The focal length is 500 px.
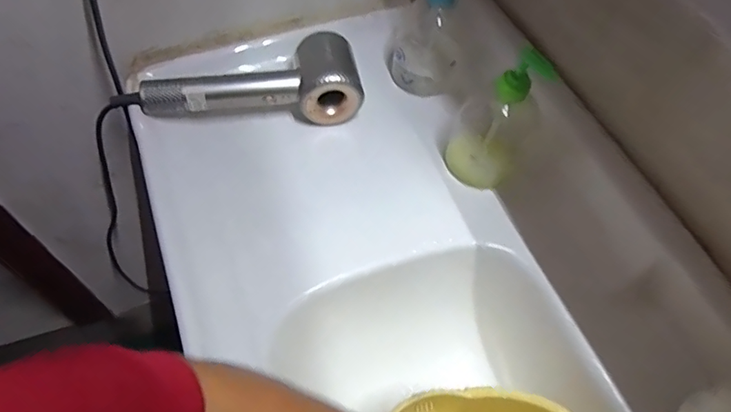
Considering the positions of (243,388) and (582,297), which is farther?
(582,297)

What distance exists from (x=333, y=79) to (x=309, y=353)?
0.298 m

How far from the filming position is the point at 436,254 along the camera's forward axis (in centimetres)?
54.5

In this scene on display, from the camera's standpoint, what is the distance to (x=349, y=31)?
2.193 feet

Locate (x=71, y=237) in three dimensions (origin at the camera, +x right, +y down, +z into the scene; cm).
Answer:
(-53.3, 5.6, 86.8)

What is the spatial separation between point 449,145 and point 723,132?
254 millimetres

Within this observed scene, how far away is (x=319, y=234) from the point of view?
0.614 m

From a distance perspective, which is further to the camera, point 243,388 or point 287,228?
point 287,228

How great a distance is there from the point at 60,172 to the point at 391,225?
526mm

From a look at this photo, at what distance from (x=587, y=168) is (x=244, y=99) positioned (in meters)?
0.385

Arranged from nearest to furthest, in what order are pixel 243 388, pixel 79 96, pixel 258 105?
pixel 243 388 < pixel 258 105 < pixel 79 96

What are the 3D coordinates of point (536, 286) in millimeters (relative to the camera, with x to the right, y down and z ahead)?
(174, 83, 528)

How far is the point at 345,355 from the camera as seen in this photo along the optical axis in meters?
0.523

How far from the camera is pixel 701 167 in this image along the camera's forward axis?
1.687 feet

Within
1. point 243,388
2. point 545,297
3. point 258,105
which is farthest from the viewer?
point 258,105

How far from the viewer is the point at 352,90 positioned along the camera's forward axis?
23.01 inches

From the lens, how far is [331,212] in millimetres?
619

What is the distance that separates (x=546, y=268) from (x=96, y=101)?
2.038ft

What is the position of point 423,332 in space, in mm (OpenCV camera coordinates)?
(60, 135, 537)

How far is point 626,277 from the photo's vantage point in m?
0.519

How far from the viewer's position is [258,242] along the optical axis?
597mm

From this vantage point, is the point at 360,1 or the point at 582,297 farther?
the point at 360,1
